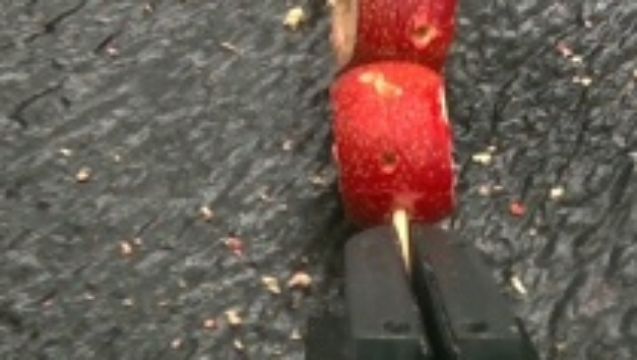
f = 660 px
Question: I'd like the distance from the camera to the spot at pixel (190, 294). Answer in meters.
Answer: 0.122 meters

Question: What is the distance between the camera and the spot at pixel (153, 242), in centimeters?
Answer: 12.7 centimeters

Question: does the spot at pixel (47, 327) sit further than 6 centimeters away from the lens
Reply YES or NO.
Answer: YES

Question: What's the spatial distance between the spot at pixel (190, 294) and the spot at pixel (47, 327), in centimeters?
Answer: 2.5 centimeters

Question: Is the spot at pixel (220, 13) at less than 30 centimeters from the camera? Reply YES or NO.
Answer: YES

